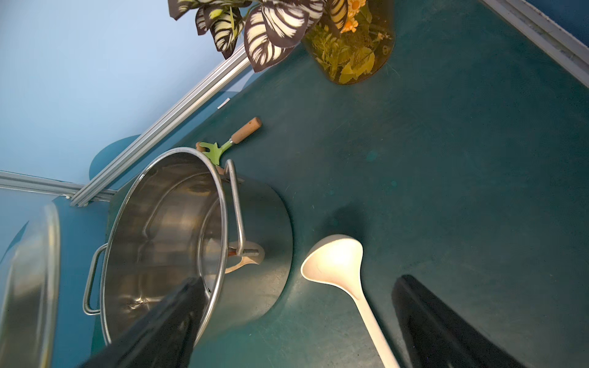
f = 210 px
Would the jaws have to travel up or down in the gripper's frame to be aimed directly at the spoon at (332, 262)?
Down

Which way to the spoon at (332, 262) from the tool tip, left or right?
Right

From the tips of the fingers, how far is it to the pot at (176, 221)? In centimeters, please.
Around 39 cm

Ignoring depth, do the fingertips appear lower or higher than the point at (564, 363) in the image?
Higher

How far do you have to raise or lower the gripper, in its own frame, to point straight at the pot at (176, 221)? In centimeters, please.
Down by 17 cm

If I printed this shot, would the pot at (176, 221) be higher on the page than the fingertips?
Yes

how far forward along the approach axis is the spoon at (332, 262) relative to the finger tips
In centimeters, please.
Around 14 cm

